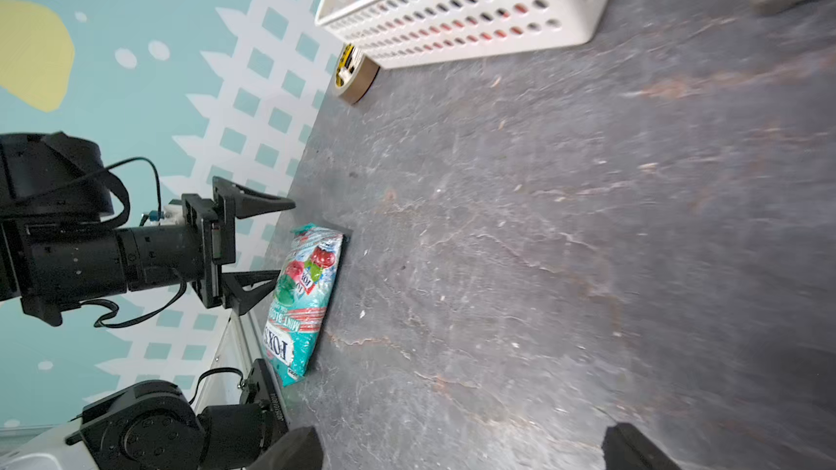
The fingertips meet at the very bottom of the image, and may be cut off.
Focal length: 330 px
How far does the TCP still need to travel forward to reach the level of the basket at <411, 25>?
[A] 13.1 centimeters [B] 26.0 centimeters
B
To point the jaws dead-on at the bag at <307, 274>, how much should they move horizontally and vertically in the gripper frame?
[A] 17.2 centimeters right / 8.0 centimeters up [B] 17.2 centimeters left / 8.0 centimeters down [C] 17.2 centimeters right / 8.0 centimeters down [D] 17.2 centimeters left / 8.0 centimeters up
B
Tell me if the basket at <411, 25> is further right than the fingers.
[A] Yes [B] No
B
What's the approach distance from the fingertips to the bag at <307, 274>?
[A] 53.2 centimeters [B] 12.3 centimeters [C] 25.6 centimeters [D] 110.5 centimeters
C
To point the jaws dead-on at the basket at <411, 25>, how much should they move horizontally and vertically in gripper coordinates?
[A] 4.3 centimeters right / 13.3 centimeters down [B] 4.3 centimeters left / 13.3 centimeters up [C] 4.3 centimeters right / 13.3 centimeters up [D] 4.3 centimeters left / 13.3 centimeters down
B
